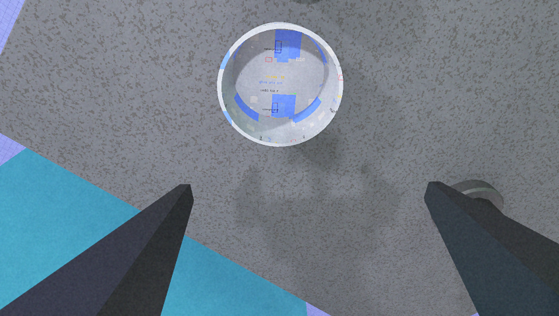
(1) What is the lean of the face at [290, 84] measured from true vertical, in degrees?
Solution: 90
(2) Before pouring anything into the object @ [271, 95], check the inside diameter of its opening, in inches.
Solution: 4.1
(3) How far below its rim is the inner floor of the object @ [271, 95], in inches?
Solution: 2.0
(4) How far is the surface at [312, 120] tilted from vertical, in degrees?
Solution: 5
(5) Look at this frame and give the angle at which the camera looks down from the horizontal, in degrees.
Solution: 58
